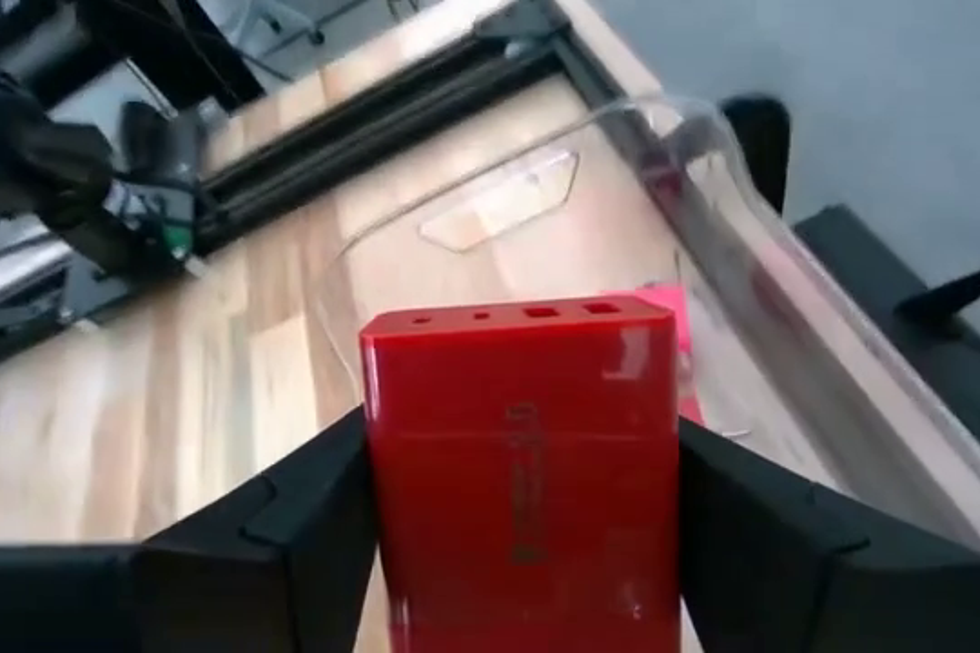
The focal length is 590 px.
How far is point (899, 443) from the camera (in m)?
0.218
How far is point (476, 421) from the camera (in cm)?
8.3
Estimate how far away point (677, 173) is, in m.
0.314
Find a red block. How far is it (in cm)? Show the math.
Position in the image: (523, 443)
Opposite edges: (373, 477), (675, 474)
Span in the image = √((675 − 373)² + (477 − 474)²) = 302 px
Actual span ≈ 4.3 cm
Distance = focal length × actual span / span in the image = 590 × 4.3 / 302 = 8.4 cm
